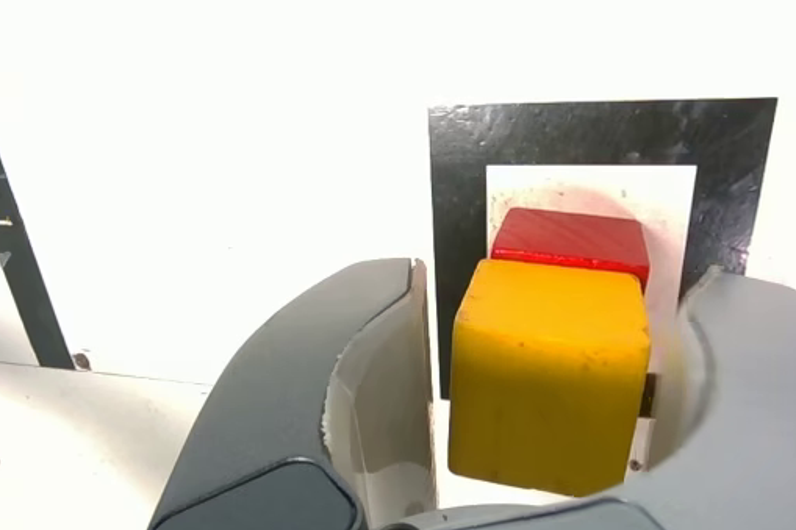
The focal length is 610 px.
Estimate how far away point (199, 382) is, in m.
0.259
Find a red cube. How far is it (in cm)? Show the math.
Position in the image: (573, 239)
Endpoints: (501, 227), (648, 254)
Size in the image = √((648 − 501)² + (254 − 227)²) = 149 px
Real size ≈ 4.0 cm
Depth = focal length × real size / size in the image = 610 × 4.0 / 149 = 16.4 cm
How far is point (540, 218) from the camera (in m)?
0.182
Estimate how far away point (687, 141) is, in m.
0.174
